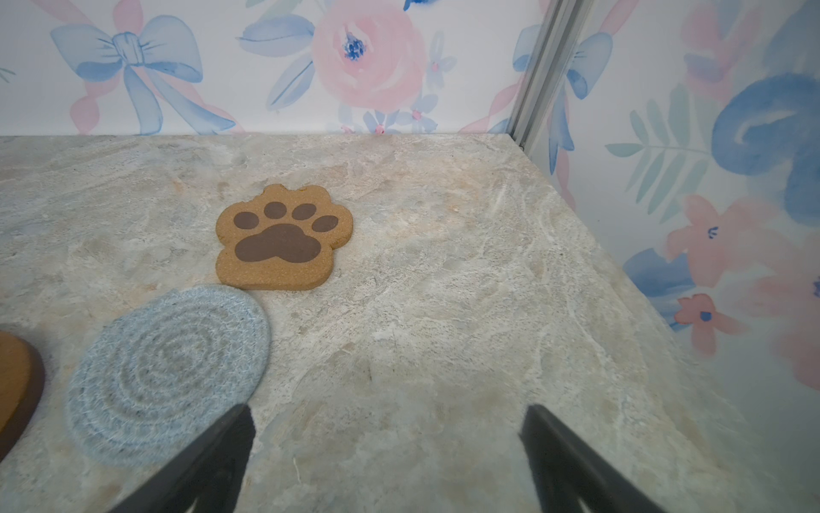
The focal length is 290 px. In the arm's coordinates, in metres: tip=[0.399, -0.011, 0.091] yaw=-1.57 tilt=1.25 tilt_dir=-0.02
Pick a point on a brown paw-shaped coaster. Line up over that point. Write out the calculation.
Brown paw-shaped coaster: at (280, 232)
Where the gripper would land: (375, 472)
Offset right in the picture ≈ -0.086 m
Offset up in the picture ≈ 0.162 m
Picture right, in the arm's axes = (cos(yaw), sin(yaw)) = (cos(-1.57), sin(-1.57)) = (0.001, -1.000)
Picture up, in the arm's axes = (-sin(yaw), cos(yaw)) = (1.000, 0.001)
Move = offset right * picture right + offset up * picture up = -0.086 * (0.001, -1.000) + 0.162 * (1.000, 0.001) = (0.162, 0.086) m
Goal = tip + move = (0.399, -0.011) + (0.162, 0.086) = (0.561, 0.075) m
Distance to move = sqrt(0.162^2 + 0.086^2) = 0.183 m
Lined up before moving (within 0.02 m)? 0.183 >= 0.02, so no
